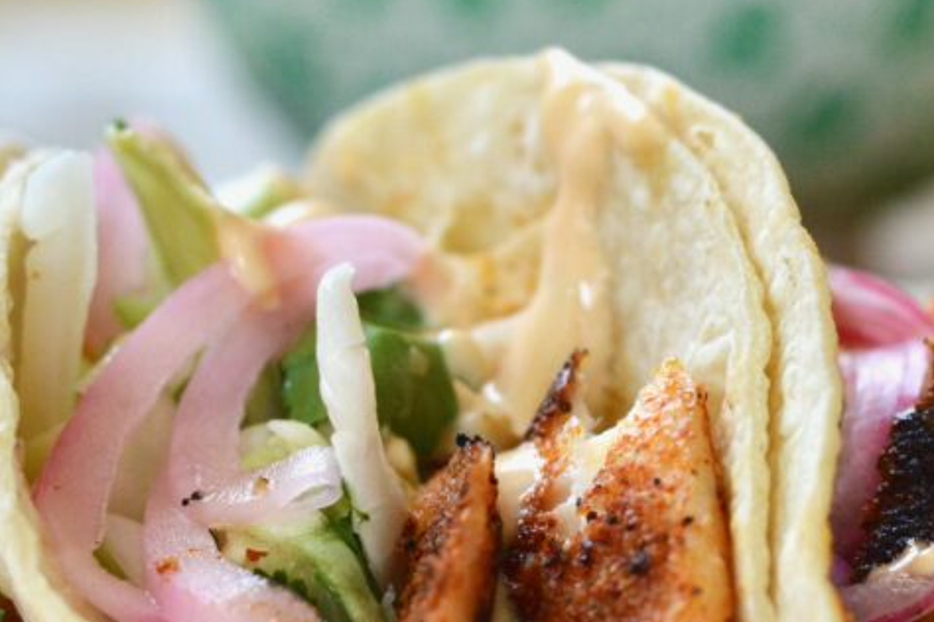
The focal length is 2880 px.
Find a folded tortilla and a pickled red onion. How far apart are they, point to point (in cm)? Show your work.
Folded tortilla: at (521, 294), depth: about 26.6 cm
Pickled red onion: at (152, 374), depth: about 24.6 cm
Offset across the image: about 3.1 cm
Depth offset = 26.6 - 24.6 = 2.0 cm
Distance = sqrt(offset across the image^2 + depth offset^2) = sqrt(3.1^2 + 2.0^2) = 3.7 cm
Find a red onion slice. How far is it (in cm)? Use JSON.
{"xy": [113, 430], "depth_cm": 24.3}
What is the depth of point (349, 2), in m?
0.379
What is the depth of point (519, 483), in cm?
23.9
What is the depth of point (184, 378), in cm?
25.0
